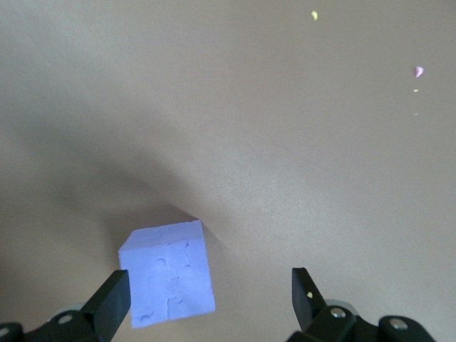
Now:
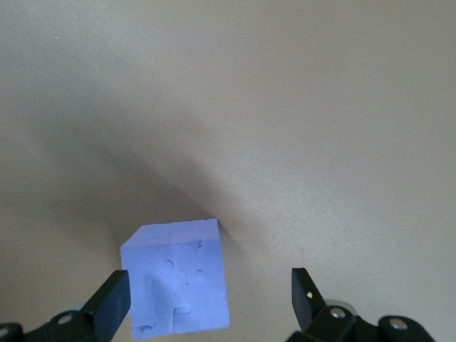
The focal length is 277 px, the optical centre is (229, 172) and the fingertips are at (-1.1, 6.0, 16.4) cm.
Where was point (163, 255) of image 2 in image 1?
[156, 254]
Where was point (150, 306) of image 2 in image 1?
[147, 298]
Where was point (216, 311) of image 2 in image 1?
[204, 298]
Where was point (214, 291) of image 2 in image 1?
[201, 282]
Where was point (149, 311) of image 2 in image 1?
[147, 302]
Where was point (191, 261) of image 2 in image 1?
[180, 258]
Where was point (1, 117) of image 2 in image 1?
out of view
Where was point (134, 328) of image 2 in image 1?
[134, 318]
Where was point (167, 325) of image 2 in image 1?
[163, 314]
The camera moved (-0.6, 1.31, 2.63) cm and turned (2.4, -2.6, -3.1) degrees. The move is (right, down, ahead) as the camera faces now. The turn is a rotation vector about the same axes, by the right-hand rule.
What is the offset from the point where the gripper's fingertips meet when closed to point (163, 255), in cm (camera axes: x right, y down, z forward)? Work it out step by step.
Match in image 1: (156, 254)
Lens distortion: small
Corrected for the turn = (156, 254) rotated by (-2.4, 2.6, 3.1) degrees = (164, 262)
Disparity in y = 262 - 255 = 7 px, too small to triangulate
Depth by eye ≈ 17.4 cm
Right of the camera = (x - centre x) · depth / focal length = (163 - 229) · 17.4 / 277 = -4.1 cm
Down from the camera = (y - centre y) · depth / focal length = (255 - 172) · 17.4 / 277 = 5.2 cm
From the fingertips = (right, down, depth) - fingertips = (-4.1, 5.2, 17.4) - (-1.1, 6.0, 16.4) = (-3.0, -0.8, 1.0) cm
If I closed now, would that point be between the fingertips? maybe
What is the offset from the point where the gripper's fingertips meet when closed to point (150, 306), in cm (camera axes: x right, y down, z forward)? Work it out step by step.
Match in image 1: (147, 298)
Lens distortion: small
Corrected for the turn = (147, 298) rotated by (-2.4, 2.6, 3.1) degrees = (152, 306)
Disparity in x = 152 - 150 = 2 px, too small to triangulate
Depth by eye ≈ 17.5 cm
Right of the camera = (x - centre x) · depth / focal length = (150 - 229) · 17.5 / 277 = -5.0 cm
Down from the camera = (y - centre y) · depth / focal length = (306 - 172) · 17.5 / 277 = 8.5 cm
From the fingertips = (right, down, depth) - fingertips = (-5.0, 8.5, 17.5) - (-1.1, 6.0, 16.4) = (-3.9, 2.5, 1.1) cm
If I closed now, would that point be between the fingertips? no
